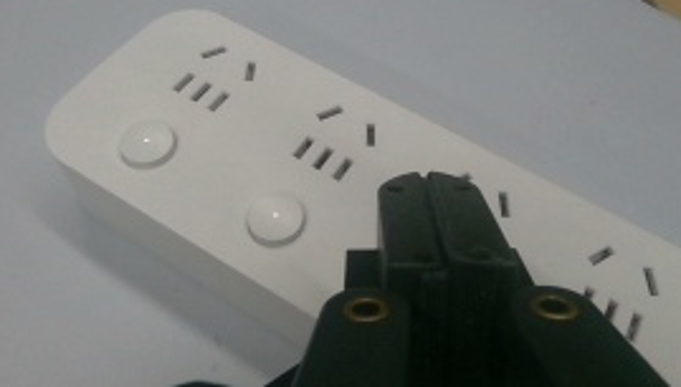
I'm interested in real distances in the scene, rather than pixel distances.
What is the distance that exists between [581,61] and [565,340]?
18.5cm

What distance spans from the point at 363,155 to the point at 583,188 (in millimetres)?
88

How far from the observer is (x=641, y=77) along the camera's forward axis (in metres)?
0.216

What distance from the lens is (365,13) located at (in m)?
0.225

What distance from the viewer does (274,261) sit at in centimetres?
13.6

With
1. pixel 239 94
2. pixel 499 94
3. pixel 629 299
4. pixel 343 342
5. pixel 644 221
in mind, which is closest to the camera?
pixel 343 342

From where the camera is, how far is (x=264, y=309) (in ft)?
0.484

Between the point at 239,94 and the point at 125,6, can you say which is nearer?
the point at 239,94

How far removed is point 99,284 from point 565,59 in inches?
7.45

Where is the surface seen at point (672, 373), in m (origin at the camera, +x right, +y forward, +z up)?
(0.079, 0.127, -0.043)

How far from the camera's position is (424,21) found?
8.84 inches

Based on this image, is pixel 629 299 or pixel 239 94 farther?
pixel 239 94

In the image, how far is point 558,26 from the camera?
228mm

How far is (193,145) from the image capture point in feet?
0.495

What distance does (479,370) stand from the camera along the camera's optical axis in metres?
0.076

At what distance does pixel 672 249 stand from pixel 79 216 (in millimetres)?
173

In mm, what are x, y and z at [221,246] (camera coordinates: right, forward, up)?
(-29, 137, -13)

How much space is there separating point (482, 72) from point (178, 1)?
0.125 metres

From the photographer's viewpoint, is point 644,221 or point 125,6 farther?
point 125,6

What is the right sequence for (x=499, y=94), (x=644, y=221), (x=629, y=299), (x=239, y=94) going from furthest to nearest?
(x=499, y=94) > (x=644, y=221) > (x=239, y=94) > (x=629, y=299)

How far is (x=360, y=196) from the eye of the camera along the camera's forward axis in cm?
14.6

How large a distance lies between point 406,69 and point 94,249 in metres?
0.126

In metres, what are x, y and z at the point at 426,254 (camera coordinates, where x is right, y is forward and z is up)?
(0.012, 0.077, -0.008)
